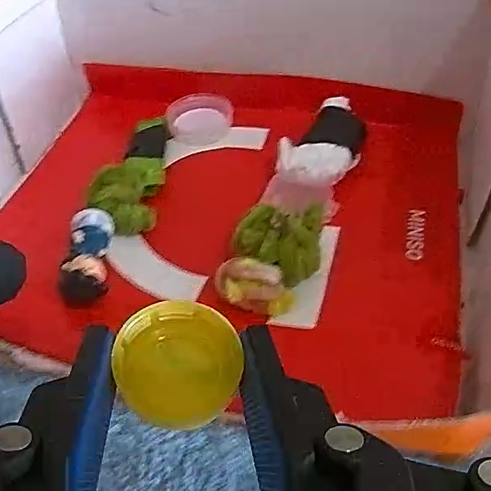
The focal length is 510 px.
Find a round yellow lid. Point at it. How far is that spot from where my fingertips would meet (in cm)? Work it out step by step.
Where the fingertips would meet: pixel (178, 356), depth ≈ 12.9 cm
Round yellow lid: pixel (178, 367), depth ≈ 10.7 cm
Forward = object depth − fingertip depth = 10.7 − 12.9 = -2.2 cm
Right of the fingertips ≈ 0.0 cm
Down from the fingertips ≈ -0.4 cm
Distance = √(forward² + right² + down²) = √((-2.2)² + 0.0² + (-0.4)²) = 2.2 cm
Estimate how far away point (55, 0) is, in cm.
29.3
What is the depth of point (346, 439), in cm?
7.3
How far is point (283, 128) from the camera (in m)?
0.285
